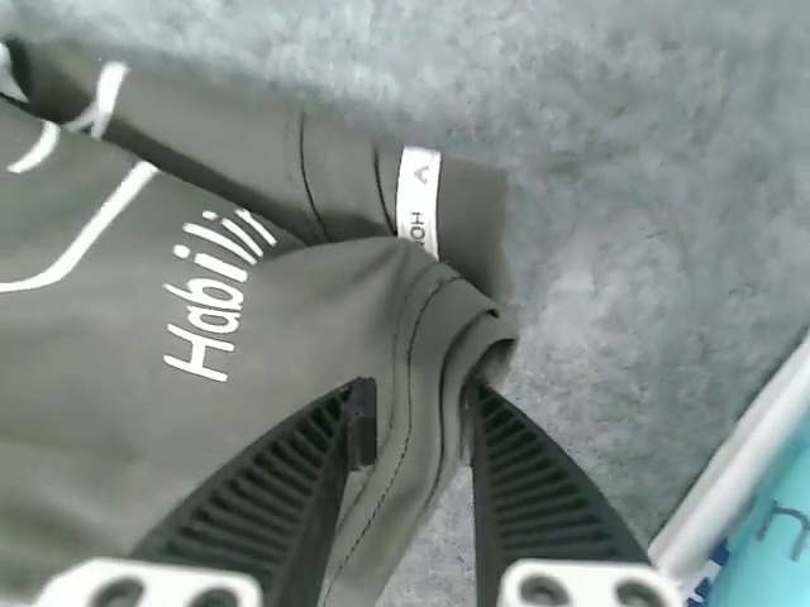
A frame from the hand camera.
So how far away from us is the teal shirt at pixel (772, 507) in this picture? Approx. 0.155 m
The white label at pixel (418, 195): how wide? Approx. 0.011 m
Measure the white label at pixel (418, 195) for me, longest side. Approx. 0.025 m
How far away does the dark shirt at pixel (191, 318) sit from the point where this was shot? Approx. 0.149 m
